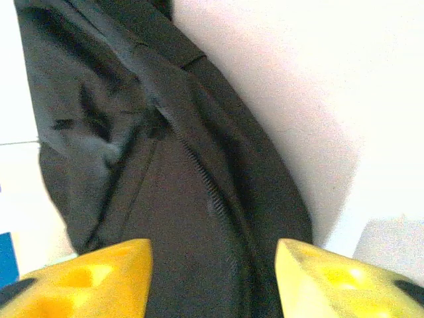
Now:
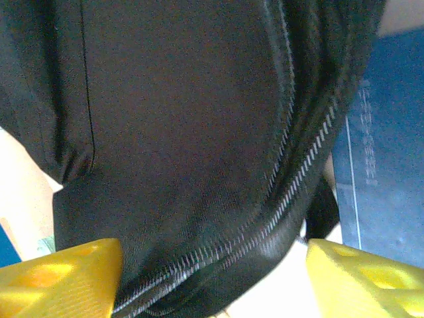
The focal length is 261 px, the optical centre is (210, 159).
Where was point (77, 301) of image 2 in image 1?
on the gripper
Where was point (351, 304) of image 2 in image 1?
on the gripper
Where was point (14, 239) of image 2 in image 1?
[20, 255]
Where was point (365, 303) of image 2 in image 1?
on the gripper
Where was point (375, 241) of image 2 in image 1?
out of view
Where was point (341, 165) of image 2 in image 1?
out of view
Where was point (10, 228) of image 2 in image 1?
[19, 243]
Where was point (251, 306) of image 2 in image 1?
out of view
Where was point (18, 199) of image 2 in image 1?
[34, 215]
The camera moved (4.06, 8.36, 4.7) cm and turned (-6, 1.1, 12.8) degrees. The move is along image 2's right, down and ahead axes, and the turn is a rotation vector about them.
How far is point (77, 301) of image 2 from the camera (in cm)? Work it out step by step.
Match in image 1: it moves with the camera, so can't triangulate
Depth ≈ 6.7 cm
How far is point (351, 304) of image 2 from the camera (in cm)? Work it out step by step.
Match in image 1: it moves with the camera, so can't triangulate
Depth ≈ 6.6 cm
